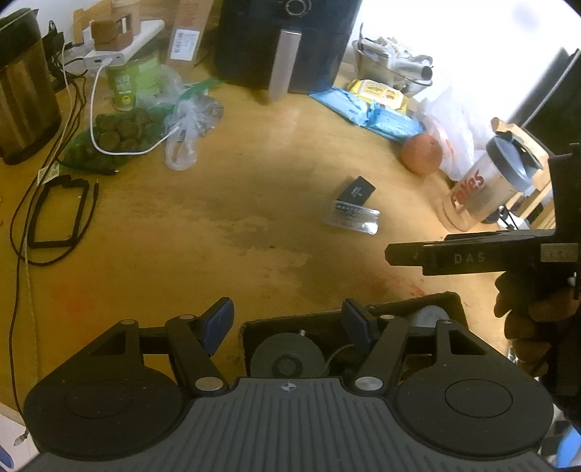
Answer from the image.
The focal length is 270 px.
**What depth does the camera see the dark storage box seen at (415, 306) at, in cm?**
approx. 25.1 centimeters

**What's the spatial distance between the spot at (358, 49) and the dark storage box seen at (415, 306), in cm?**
approx. 55.6 centimeters

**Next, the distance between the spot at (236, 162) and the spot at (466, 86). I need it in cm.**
approx. 51.2 centimeters

